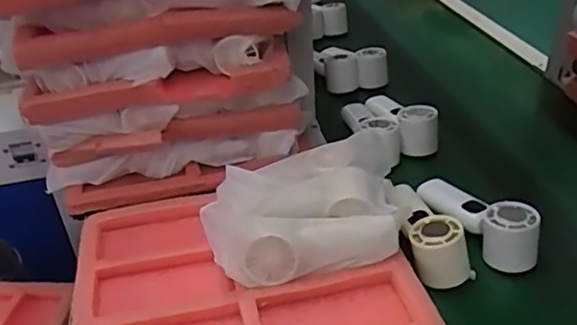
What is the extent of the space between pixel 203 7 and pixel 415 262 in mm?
376

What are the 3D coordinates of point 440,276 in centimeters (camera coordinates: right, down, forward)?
(15.5, 11.6, 57.6)

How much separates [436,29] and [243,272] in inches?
56.49

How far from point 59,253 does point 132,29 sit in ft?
1.762

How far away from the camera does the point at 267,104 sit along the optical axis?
0.729 m

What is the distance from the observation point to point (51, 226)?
3.165ft

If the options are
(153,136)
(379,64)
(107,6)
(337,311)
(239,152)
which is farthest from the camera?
(379,64)

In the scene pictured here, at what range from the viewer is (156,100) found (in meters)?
0.681

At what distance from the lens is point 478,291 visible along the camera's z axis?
2.078 feet

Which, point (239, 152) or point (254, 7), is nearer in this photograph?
point (254, 7)

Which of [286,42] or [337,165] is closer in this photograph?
[337,165]

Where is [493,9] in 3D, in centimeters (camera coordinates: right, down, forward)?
(60.6, -45.3, 168.0)

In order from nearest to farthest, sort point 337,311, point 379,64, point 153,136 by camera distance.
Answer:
point 337,311
point 153,136
point 379,64

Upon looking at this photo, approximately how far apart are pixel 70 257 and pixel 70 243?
0.049 meters

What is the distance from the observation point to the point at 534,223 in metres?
0.577

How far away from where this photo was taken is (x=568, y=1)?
0.896 meters

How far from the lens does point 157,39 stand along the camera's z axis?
2.172 ft

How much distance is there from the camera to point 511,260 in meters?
0.601

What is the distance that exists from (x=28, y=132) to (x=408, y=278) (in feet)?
2.057

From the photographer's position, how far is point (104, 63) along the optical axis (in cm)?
65.5

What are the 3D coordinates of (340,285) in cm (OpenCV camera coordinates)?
(5.1, 12.2, 55.7)

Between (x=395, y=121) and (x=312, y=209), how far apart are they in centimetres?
25.0

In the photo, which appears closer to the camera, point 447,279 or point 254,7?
point 447,279
